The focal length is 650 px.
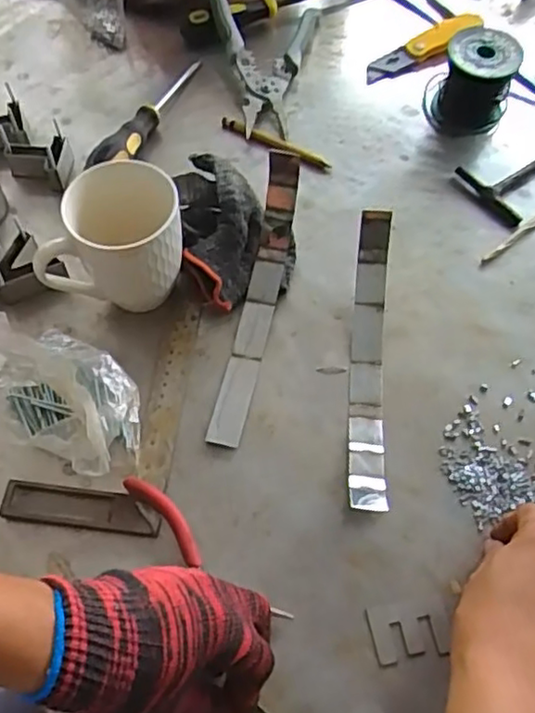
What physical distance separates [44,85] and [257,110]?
9.05 inches

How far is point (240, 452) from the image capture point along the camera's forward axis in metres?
0.49

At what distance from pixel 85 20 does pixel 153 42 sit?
0.265ft

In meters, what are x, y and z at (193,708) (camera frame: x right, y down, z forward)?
(-0.041, 0.193, 0.348)

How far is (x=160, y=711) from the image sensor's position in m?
0.33

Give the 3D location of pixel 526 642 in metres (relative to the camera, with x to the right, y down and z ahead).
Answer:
(0.134, 0.149, 0.332)

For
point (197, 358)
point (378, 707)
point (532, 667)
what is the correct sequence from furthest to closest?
1. point (197, 358)
2. point (378, 707)
3. point (532, 667)

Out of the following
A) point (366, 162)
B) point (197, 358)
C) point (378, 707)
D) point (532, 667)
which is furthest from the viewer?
point (366, 162)

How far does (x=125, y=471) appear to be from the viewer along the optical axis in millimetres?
487

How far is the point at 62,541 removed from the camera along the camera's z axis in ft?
1.52

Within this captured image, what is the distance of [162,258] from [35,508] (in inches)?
8.10

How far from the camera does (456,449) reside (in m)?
0.50

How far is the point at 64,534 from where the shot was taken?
1.529 ft

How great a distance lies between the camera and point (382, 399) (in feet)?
1.70

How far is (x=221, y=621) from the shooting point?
34.2cm

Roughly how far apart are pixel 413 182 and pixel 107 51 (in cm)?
36.7

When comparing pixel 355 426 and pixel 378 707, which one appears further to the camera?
pixel 355 426

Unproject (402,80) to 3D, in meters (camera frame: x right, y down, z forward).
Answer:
(0.143, -0.292, 0.702)

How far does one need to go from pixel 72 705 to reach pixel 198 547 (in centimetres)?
15.8

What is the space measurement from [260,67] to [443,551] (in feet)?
1.68

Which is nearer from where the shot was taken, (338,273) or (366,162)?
(338,273)

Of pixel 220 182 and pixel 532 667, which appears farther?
pixel 220 182

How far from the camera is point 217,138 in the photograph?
667 millimetres
